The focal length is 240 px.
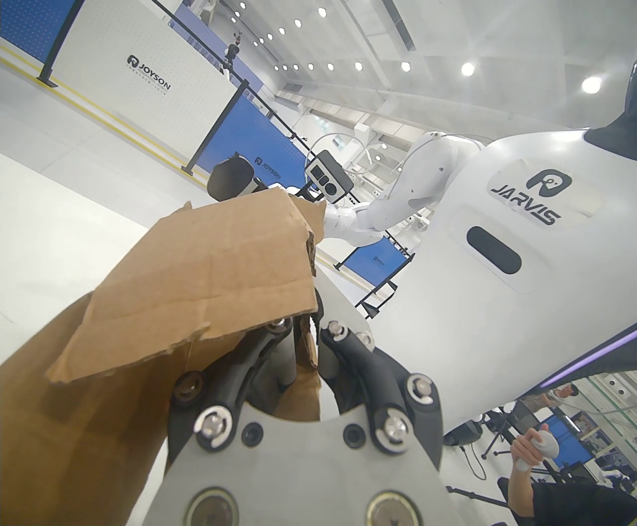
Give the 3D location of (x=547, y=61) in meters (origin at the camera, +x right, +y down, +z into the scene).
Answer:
(3.229, -2.732, 2.719)

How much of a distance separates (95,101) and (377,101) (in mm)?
5726

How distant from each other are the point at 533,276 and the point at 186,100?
3.032 metres

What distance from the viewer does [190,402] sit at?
0.066m

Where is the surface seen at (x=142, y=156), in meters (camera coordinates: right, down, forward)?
(-1.573, -1.069, 2.233)

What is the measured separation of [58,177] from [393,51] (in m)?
5.510

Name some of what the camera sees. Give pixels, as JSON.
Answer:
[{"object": "carton", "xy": [198, 269]}]

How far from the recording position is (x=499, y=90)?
3.577 metres

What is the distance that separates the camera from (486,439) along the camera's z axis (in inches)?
113.62

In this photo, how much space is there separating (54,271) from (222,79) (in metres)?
2.745

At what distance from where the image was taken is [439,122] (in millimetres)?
4711

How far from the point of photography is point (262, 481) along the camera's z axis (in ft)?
0.162

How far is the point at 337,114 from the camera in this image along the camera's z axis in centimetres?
590.4

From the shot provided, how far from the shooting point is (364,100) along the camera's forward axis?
5774 mm

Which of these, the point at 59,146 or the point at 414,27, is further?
the point at 414,27

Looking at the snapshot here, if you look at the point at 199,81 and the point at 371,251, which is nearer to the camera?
the point at 199,81

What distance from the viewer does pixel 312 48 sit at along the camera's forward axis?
524.6 cm

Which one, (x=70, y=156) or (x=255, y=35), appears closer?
(x=70, y=156)
